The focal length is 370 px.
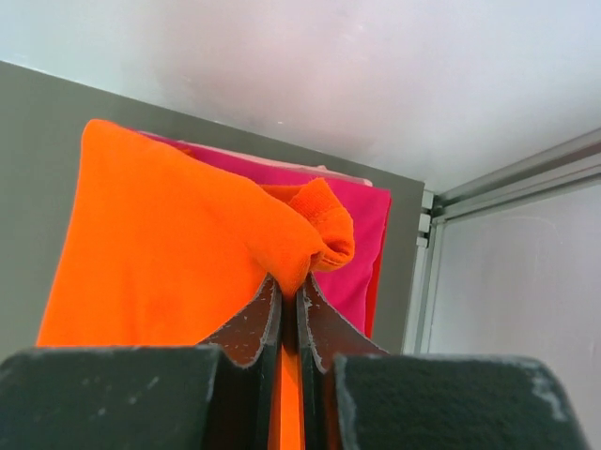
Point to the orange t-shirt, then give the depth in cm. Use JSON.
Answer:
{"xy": [169, 234], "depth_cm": 19.7}

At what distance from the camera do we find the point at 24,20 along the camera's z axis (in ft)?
0.925

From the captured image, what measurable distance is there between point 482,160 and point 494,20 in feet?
0.590

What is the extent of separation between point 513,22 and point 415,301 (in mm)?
305

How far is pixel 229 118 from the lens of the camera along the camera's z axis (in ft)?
1.217

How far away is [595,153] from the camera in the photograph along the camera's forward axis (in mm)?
274

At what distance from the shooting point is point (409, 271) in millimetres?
416

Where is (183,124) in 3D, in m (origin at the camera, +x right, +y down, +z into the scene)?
(-0.120, -0.107, 0.375)

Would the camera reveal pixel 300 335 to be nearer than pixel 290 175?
Yes

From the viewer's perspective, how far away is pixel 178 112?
37.7 centimetres

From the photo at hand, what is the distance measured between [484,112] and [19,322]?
1.394ft

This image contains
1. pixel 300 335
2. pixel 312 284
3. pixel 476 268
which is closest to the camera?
pixel 300 335

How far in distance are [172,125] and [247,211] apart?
269 mm

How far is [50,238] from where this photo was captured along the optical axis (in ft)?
1.095

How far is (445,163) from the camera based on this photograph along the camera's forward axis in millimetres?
377

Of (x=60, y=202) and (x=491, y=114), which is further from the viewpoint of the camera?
(x=60, y=202)

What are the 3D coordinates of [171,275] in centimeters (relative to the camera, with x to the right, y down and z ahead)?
(-6.9, 2.5, 19.6)

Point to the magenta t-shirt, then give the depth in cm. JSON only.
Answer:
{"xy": [364, 225], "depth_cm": 31.2}

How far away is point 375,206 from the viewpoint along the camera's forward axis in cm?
31.2
